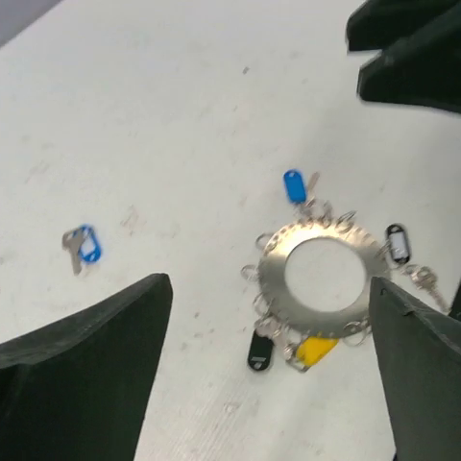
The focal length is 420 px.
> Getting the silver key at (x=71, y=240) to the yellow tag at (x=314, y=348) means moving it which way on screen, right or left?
right
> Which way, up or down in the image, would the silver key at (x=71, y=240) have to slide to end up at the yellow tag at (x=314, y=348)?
down
